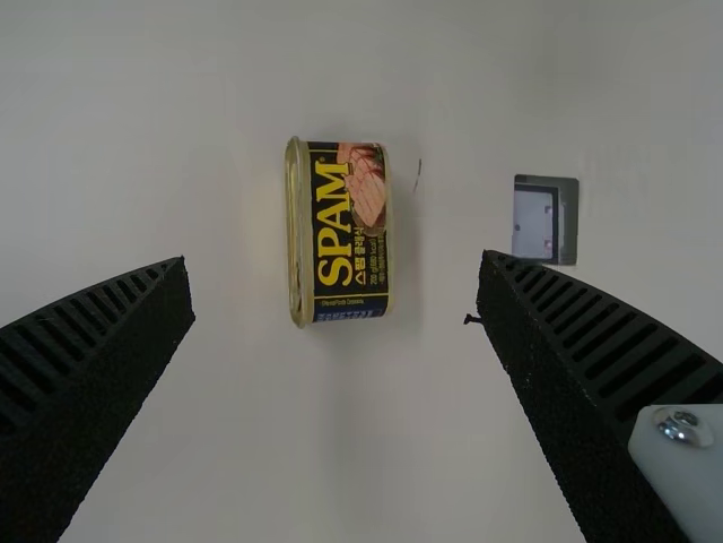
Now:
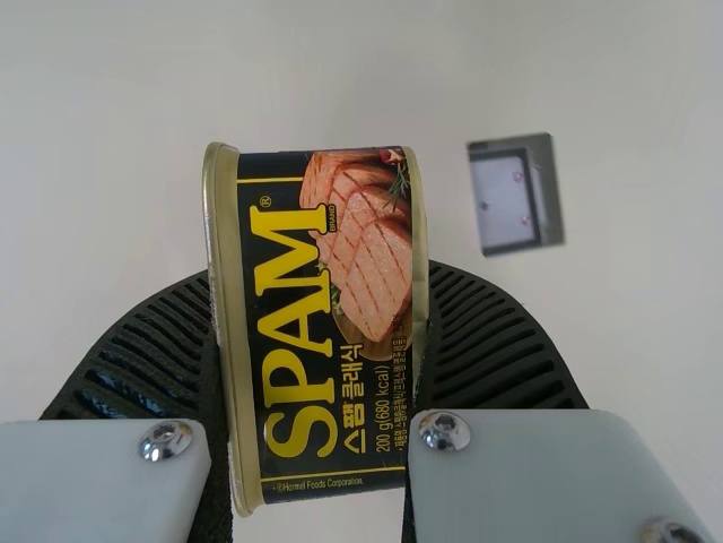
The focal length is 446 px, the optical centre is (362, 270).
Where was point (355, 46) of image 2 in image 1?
[445, 90]
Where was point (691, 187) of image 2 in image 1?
[682, 244]
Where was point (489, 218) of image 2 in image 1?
[520, 237]
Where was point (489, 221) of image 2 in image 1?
[519, 239]
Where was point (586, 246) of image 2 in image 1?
[592, 273]
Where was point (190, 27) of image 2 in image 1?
[332, 55]
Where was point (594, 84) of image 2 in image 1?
[618, 151]
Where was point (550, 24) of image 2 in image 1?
[591, 100]
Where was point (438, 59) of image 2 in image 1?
[504, 110]
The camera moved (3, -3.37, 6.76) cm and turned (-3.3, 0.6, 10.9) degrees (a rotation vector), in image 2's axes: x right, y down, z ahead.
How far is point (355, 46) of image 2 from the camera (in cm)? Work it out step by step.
Same point in image 1: (445, 90)
Lens distortion: small
Without the rotation = (445, 90) rotated by (3.3, -0.6, -10.9) degrees = (403, 47)
Parallax in x = 403 - 355 = 48 px
Pixels from centre = 403 - 362 = 41 px
Depth = (focal length * move right - pixels from centre * move ahead) / parallax = (446 * 3 - 41 * 6.76) / 48 = (1338 - 277.16) / 48 = 1060.84 / 48 = 22.1 cm
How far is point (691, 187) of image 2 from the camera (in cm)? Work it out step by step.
Same point in image 1: (682, 244)
Lens distortion: small
Without the rotation = (682, 244) rotated by (3.3, -0.6, -10.9) degrees = (665, 159)
Parallax in y = 159 - 187 = -28 px
Pixels from centre = 159 - 270 = -111 px
Depth = (focal length * move down - pixels from centre * move ahead) / parallax = (446 * (-3.37) - (-111) * 6.76) / (-28) = (-1503.02 - (-750.36)) / (-28) = -752.66 / (-28) = 26.9 cm
